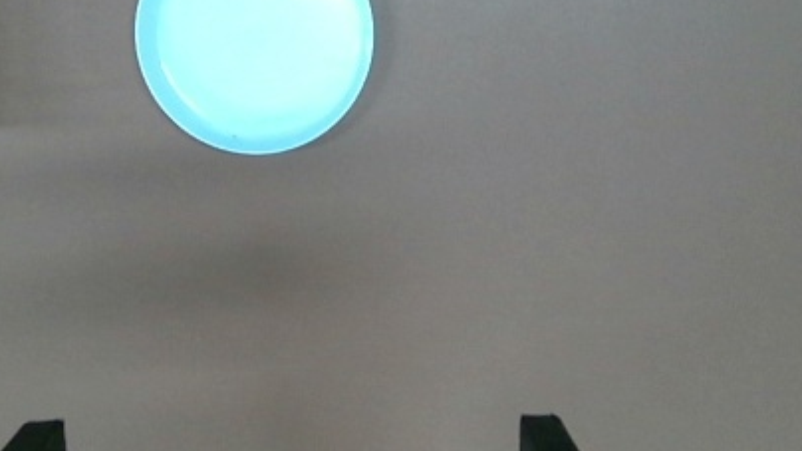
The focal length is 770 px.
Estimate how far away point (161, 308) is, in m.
0.652
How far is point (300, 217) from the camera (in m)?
0.636
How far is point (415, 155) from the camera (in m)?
0.624
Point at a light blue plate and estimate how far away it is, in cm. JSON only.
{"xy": [253, 10], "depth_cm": 60.6}
